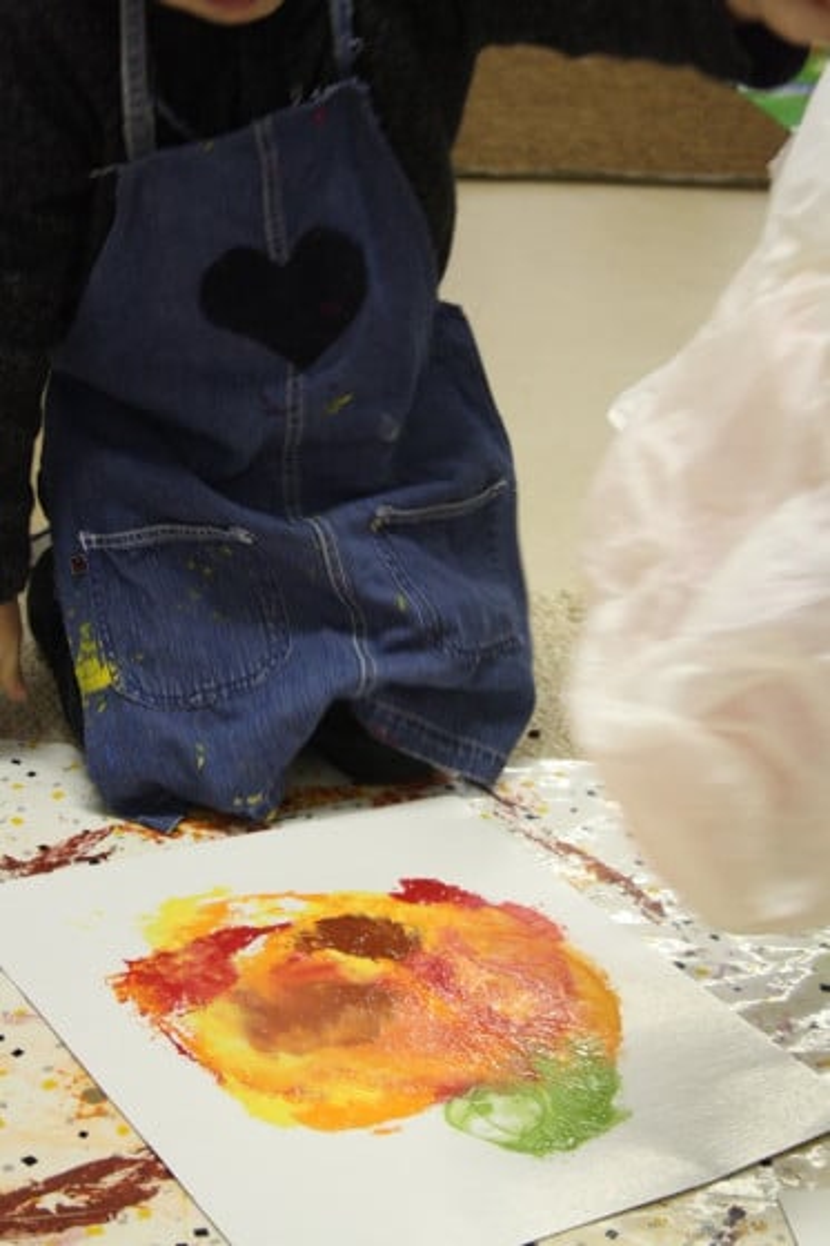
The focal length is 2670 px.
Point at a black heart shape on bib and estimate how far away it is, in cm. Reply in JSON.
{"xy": [288, 294], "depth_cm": 162.3}
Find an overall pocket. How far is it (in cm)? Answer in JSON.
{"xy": [183, 612], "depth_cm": 165.4}
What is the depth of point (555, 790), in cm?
168.5
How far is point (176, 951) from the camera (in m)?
1.492
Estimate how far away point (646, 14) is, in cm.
160.9
